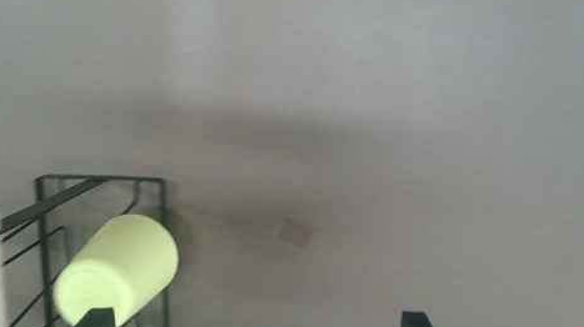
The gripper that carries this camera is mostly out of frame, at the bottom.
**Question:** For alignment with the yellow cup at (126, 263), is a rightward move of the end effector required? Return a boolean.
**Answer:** false

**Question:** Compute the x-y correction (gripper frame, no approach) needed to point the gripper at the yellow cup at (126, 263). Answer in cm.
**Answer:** The gripper should go 11.4 cm left and 5.1 cm down.

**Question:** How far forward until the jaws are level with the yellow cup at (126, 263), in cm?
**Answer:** About 19.5 cm along the axis.

